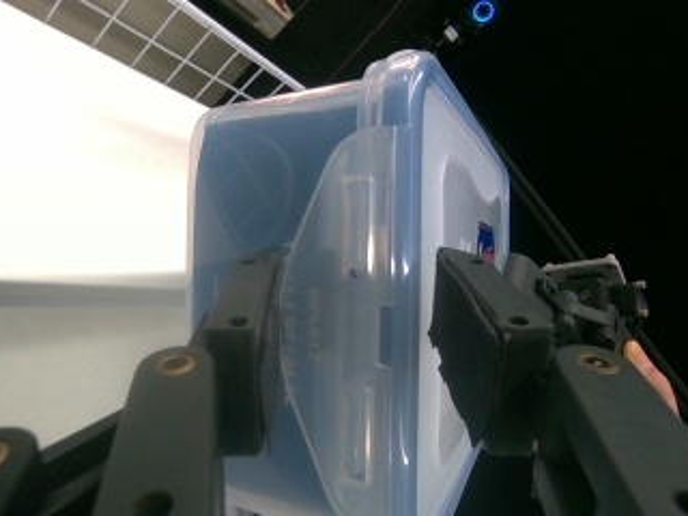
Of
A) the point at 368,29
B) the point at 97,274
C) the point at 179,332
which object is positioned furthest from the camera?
the point at 368,29

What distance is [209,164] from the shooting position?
0.515 ft

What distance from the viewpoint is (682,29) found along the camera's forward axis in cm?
113.8

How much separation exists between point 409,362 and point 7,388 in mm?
302

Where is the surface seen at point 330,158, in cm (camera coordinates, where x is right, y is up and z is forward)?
(-0.4, 2.6, 12.0)

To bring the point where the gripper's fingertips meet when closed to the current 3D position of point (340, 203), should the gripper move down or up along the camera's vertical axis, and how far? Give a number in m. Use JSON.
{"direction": "up", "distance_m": 0.020}

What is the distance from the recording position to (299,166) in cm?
13.4

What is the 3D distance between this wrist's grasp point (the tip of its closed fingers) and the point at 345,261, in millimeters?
10

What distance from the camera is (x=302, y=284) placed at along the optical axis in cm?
11.6

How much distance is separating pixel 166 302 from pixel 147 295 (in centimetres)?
2.2

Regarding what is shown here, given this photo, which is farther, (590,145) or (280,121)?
(590,145)

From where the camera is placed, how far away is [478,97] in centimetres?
136.9

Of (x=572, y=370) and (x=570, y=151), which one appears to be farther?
(x=570, y=151)

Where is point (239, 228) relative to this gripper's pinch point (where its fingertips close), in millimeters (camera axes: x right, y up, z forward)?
(-36, 17, 35)

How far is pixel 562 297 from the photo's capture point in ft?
0.906

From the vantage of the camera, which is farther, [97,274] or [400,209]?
[97,274]

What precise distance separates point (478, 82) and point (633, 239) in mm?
595

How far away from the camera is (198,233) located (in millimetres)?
159

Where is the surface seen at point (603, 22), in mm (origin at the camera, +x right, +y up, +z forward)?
(654, 597, 1218)

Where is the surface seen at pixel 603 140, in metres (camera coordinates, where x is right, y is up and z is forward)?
(0.643, 0.292, 1.199)

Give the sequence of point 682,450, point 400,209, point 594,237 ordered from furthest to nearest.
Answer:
point 594,237
point 400,209
point 682,450

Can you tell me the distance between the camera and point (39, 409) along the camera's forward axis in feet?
0.963

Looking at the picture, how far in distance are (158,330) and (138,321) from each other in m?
0.021

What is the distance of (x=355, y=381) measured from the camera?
0.340ft

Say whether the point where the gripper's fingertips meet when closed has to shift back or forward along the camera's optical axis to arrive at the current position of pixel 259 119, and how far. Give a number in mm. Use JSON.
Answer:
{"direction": "forward", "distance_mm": 31}

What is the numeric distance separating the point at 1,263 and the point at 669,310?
125.6cm
